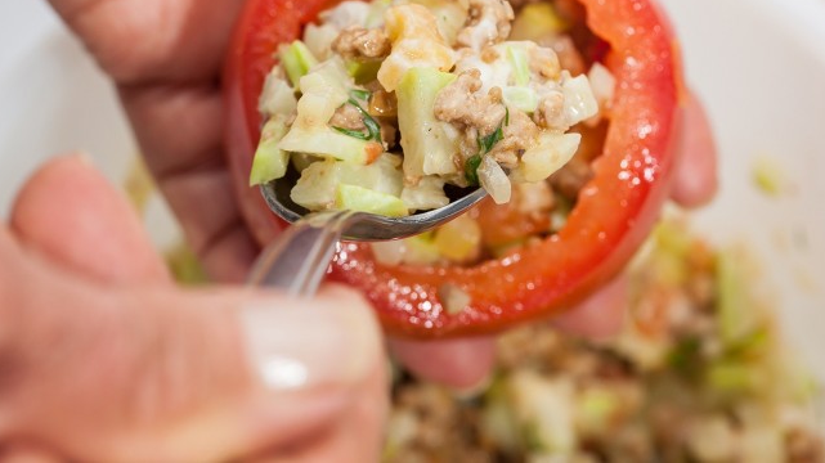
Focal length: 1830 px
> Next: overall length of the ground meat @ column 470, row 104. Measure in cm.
1.4 cm.
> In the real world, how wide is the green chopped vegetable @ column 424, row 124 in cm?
0.8 cm.
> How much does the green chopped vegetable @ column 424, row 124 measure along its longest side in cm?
1.8 cm.
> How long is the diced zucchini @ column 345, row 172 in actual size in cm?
1.8 cm.
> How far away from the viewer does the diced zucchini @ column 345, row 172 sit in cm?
30.3 cm.
